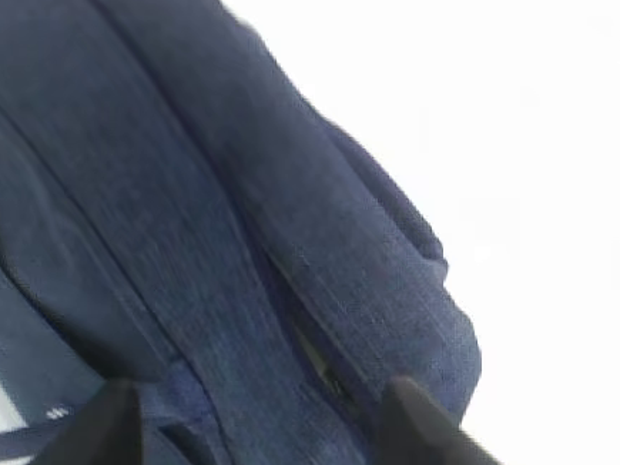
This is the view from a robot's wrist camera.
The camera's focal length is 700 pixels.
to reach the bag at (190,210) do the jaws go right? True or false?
false

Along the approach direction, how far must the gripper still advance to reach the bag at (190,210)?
99 millimetres

